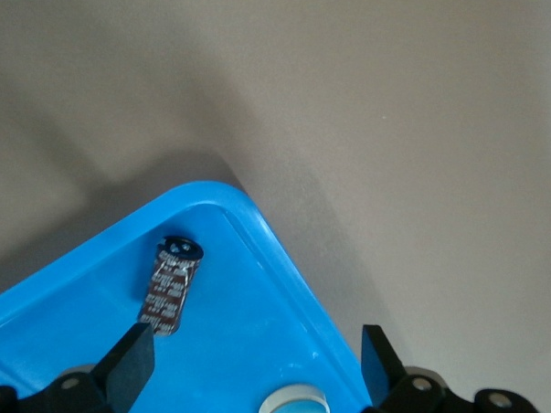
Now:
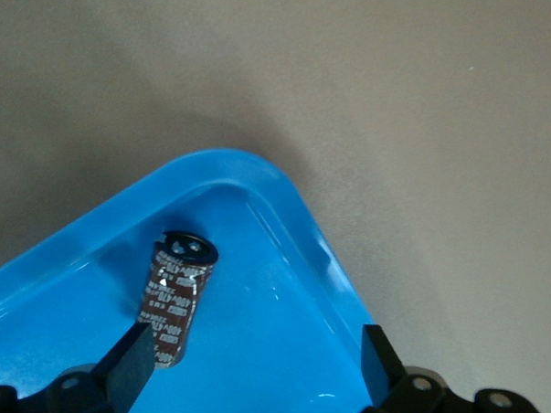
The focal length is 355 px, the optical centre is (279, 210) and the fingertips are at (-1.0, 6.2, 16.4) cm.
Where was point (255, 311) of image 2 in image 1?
[233, 294]
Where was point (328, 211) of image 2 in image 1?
[284, 219]
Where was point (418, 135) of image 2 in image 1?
[349, 164]
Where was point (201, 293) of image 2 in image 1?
[191, 280]
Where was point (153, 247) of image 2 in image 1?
[156, 247]
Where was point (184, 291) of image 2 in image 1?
[179, 278]
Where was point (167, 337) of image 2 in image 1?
[167, 313]
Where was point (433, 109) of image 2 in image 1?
[358, 146]
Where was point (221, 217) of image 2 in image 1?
[205, 225]
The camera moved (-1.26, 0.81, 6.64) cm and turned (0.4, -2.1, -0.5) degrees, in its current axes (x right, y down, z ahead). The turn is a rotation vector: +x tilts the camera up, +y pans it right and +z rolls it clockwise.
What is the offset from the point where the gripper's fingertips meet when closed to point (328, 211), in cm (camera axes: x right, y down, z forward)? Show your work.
Same point in image 1: (284, 219)
Lens distortion: small
Corrected for the turn = (284, 219) rotated by (-0.4, 2.1, 0.5) degrees = (297, 222)
Shift in x = 297 - 328 = -31 px
Pixels from centre = 297 - 279 = 18 px
Depth = (focal length * move right - pixels from centre * move ahead) / shift = (355 * (-1.26) - 18 * 6.64) / (-31) = (-447.3 - 119.52) / (-31) = -566.82 / (-31) = 18.3 cm
Right of the camera = (x - centre x) * depth / focal length = (328 - 279) * 18.3 / 355 = 2.5 cm
Down from the camera = (y - centre y) * depth / focal length = (211 - 210) * 18.3 / 355 = 0.1 cm
Offset = (right, down, depth) - fingertips = (2.5, 0.1, 18.3) - (-1.0, 6.2, 16.4) = (3.5, -6.1, 1.9) cm
If I closed now, would that point be between the fingertips? no
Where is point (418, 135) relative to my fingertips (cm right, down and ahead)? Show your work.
Same point in image 1: (349, 164)
Lens distortion: small
Corrected for the turn = (349, 164) rotated by (-0.4, 2.1, 0.5) degrees = (363, 167)
Shift in x = 363 - 418 = -55 px
Pixels from centre = 363 - 279 = 84 px
Depth = (focal length * move right - pixels from centre * move ahead) / shift = (355 * (-1.26) - 84 * 6.64) / (-55) = (-447.3 - 557.76) / (-55) = -1005.06 / (-55) = 18.3 cm
Right of the camera = (x - centre x) * depth / focal length = (418 - 279) * 18.3 / 355 = 7.2 cm
Down from the camera = (y - centre y) * depth / focal length = (135 - 210) * 18.3 / 355 = -3.9 cm
Offset = (right, down, depth) - fingertips = (7.2, -3.9, 18.3) - (-1.0, 6.2, 16.4) = (8.2, -10.1, 1.9) cm
If I closed now, would that point be between the fingertips? no
